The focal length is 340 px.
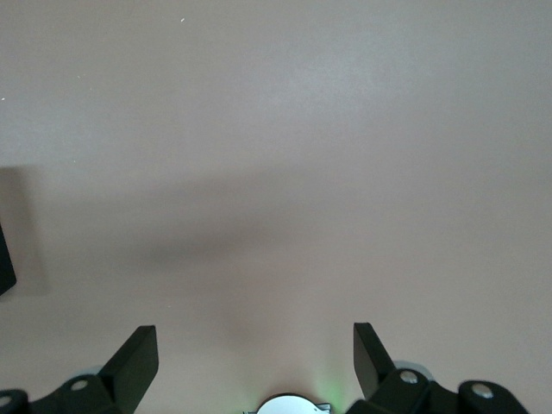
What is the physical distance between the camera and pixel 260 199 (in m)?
0.599

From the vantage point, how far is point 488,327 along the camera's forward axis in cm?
65.3

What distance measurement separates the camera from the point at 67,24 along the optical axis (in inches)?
21.03

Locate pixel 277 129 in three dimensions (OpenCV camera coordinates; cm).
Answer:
(-0.2, -13.4, 56.8)

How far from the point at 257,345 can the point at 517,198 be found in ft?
1.833

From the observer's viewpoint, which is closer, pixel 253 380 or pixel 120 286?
pixel 120 286

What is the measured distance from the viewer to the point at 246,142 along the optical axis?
574mm

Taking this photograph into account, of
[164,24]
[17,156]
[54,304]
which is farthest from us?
[54,304]

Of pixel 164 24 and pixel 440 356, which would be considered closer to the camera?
pixel 164 24

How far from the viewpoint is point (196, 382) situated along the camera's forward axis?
69.8 centimetres

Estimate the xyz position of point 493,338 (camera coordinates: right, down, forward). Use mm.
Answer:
(430, 260, 659)

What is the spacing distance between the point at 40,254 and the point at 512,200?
0.882m

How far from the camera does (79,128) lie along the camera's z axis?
1.883 feet

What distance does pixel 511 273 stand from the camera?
62.5 cm

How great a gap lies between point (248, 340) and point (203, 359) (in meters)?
0.105

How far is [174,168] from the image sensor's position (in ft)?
1.928

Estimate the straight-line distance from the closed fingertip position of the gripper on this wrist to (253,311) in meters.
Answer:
0.512

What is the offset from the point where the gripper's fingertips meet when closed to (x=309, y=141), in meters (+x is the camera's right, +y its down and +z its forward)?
(0.064, -0.175, 0.408)

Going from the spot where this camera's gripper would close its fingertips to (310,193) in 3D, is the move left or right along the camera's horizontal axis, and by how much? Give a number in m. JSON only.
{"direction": "right", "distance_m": 0.067}

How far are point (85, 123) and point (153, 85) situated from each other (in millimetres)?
138

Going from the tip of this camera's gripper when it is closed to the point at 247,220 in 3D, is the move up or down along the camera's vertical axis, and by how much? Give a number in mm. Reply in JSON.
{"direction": "up", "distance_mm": 38}

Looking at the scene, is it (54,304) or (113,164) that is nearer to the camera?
(113,164)

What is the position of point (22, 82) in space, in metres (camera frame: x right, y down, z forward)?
(-0.430, -0.212, 0.557)

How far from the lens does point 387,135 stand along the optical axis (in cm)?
56.7

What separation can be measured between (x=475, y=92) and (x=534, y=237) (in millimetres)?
290

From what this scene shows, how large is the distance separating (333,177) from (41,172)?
0.522 metres

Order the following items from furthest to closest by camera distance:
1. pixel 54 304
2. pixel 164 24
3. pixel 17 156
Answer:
1. pixel 54 304
2. pixel 17 156
3. pixel 164 24
